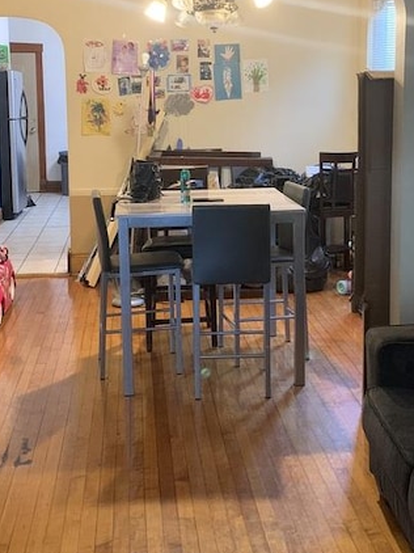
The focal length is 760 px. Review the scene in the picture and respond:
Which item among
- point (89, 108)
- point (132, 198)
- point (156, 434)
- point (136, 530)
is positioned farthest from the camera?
point (89, 108)

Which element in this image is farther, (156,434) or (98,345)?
(98,345)

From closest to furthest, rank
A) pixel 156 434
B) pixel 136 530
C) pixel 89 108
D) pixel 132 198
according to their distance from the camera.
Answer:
pixel 136 530 → pixel 156 434 → pixel 132 198 → pixel 89 108

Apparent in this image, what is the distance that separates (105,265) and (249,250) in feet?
2.66

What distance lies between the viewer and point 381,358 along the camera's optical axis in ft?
9.31

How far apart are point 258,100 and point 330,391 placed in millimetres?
3339

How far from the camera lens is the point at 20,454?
11.2ft

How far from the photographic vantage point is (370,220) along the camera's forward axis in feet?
15.5

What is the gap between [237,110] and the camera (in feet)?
21.5

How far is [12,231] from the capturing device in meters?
8.53

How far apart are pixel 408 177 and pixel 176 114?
354 centimetres

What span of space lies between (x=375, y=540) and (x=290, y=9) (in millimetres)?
4893

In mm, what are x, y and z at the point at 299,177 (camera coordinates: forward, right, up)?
(6284, 771, 826)

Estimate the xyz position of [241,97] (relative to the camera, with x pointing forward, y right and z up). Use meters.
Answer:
(6.52, 0.30, 1.56)

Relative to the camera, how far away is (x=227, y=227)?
3.74m

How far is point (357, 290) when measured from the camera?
5233 millimetres

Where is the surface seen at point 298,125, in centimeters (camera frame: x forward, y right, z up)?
(666, 81, 135)

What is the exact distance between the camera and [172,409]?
12.5 feet

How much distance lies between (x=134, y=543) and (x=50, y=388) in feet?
4.90

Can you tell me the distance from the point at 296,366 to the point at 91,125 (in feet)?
10.6

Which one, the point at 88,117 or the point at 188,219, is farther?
the point at 88,117

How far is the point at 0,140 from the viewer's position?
364 inches
